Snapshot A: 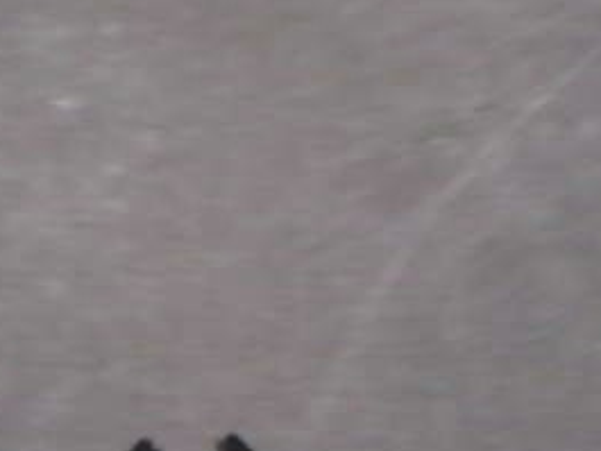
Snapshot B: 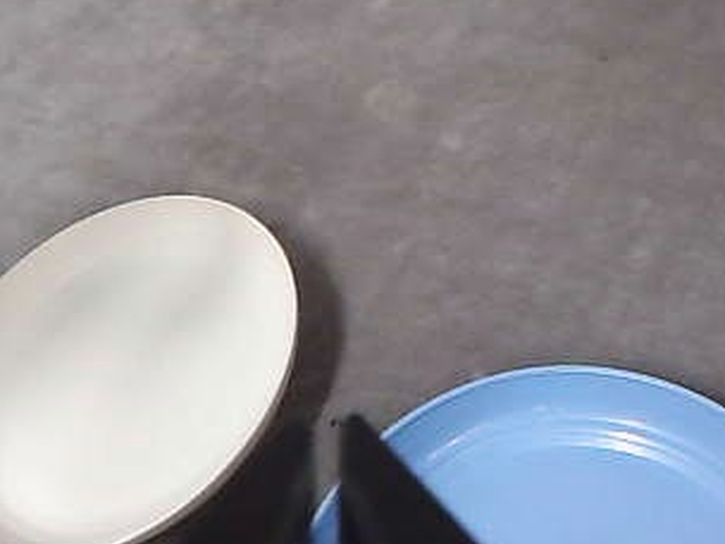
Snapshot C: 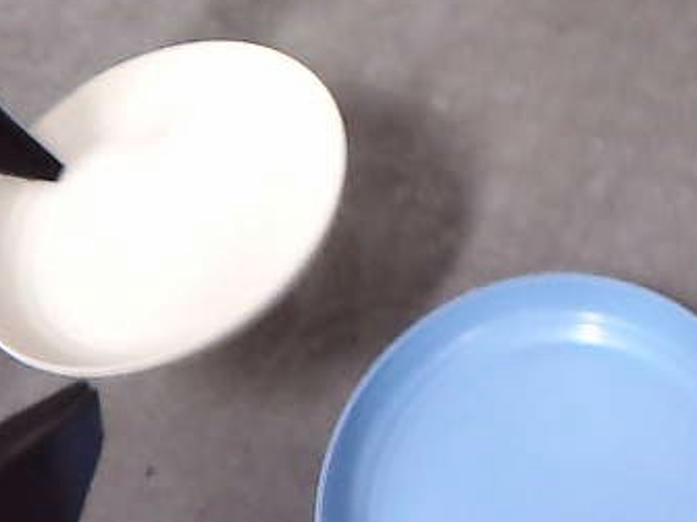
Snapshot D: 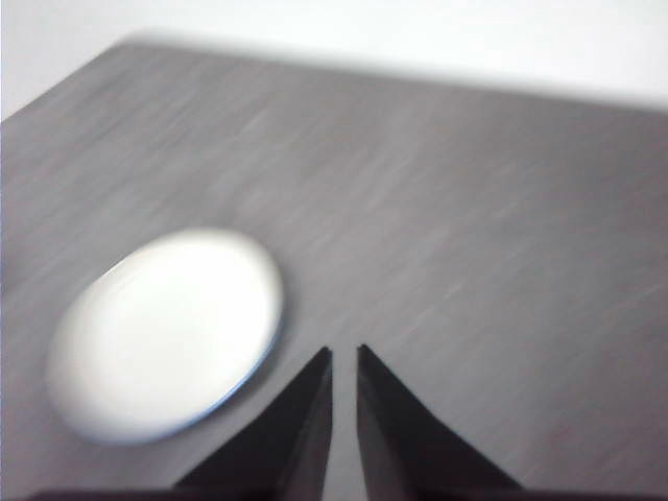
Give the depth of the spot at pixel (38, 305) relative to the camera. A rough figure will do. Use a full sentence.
The spot at pixel (38, 305) is at a depth of 53 cm.
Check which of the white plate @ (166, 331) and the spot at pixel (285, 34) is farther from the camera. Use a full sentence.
Between the white plate @ (166, 331) and the spot at pixel (285, 34), the object deeper in the scene is the spot at pixel (285, 34).
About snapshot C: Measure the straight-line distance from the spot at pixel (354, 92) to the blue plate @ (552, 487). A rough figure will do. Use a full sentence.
Measured point to point, the spot at pixel (354, 92) and the blue plate @ (552, 487) are 30 cm apart.
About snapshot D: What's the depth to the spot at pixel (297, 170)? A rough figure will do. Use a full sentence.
In camera coordinates, the spot at pixel (297, 170) has a depth of 66 cm.
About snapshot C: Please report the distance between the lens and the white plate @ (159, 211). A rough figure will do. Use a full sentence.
Along the camera's viewing axis, the white plate @ (159, 211) is 51 cm out.
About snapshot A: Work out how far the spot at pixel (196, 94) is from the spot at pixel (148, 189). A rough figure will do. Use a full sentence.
Between the spot at pixel (196, 94) and the spot at pixel (148, 189), the distance is 9 cm.
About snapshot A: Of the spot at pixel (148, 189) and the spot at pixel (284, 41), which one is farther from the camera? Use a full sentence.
Comparing how far the spot at pixel (284, 41) and the spot at pixel (148, 189) are from the camera, the farther is the spot at pixel (284, 41).
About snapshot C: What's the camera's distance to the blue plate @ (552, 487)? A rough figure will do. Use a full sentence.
Judging by eye, the blue plate @ (552, 487) is 41 cm from the camera.
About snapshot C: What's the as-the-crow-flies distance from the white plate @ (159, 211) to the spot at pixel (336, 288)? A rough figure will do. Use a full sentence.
From the white plate @ (159, 211) to the spot at pixel (336, 288) it is 10 cm.
